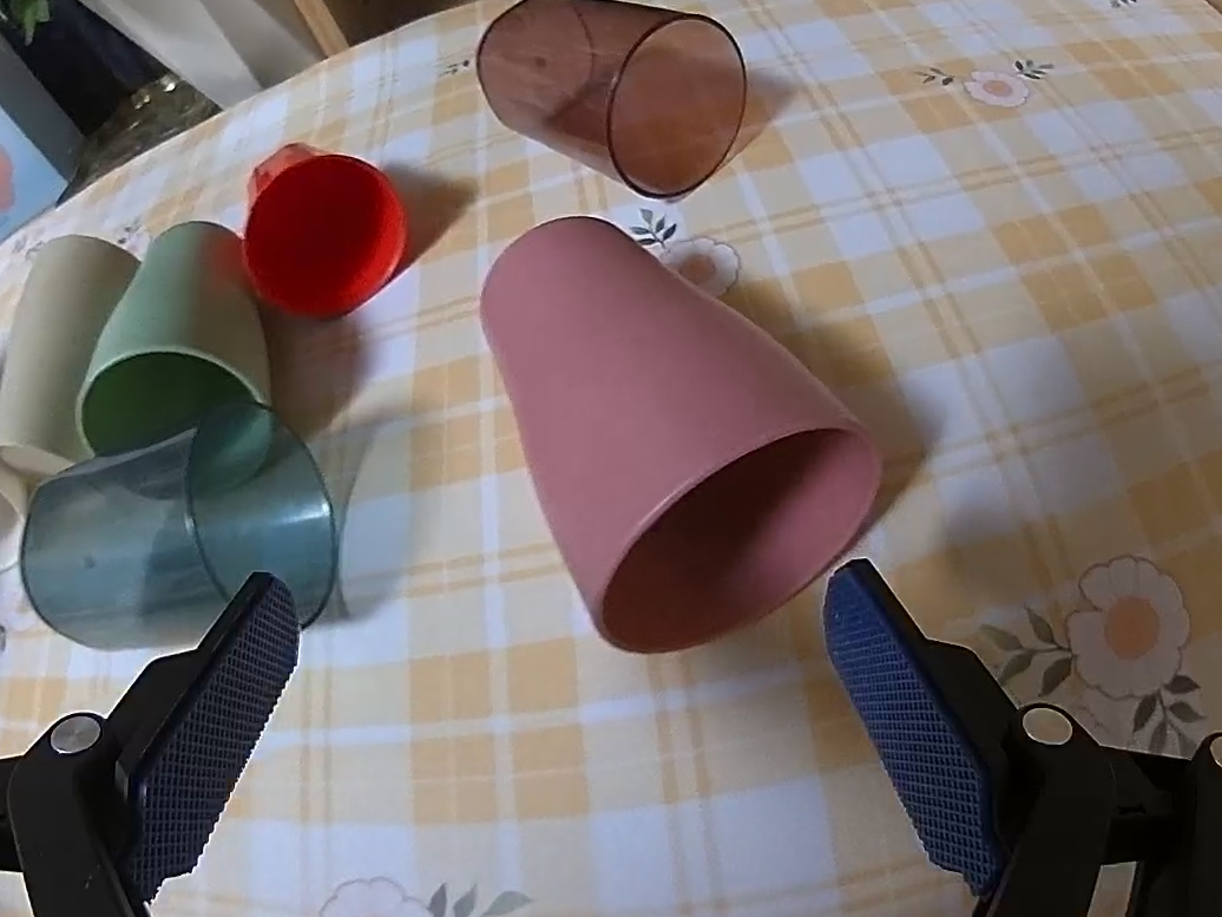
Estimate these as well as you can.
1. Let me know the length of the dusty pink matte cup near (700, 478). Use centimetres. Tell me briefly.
Maybe 11.7 centimeters.
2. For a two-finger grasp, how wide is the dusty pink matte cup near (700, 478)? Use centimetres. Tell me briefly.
6.2 centimeters, roughly.
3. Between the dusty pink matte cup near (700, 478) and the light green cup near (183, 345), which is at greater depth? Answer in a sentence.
The light green cup is deeper.
